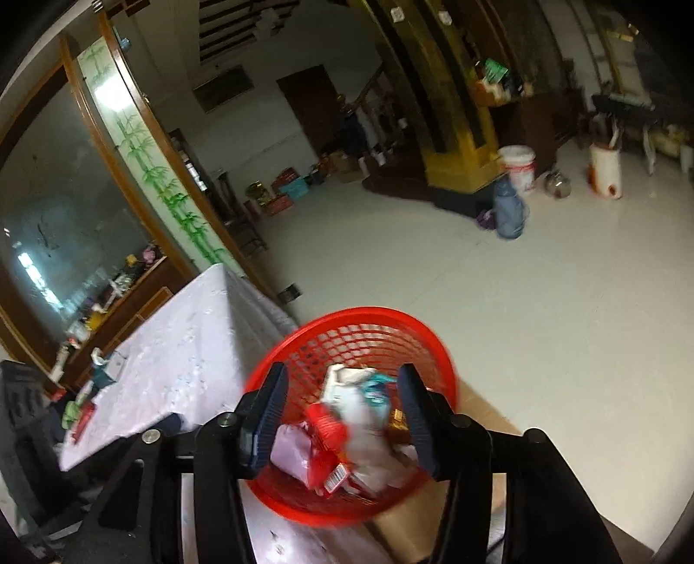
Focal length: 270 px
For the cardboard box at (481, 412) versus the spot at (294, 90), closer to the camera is the cardboard box at (481, 412).
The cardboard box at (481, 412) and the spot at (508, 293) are 1.07 meters apart.
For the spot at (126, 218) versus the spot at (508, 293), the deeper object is the spot at (126, 218).
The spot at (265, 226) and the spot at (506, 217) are 3.20 meters apart.
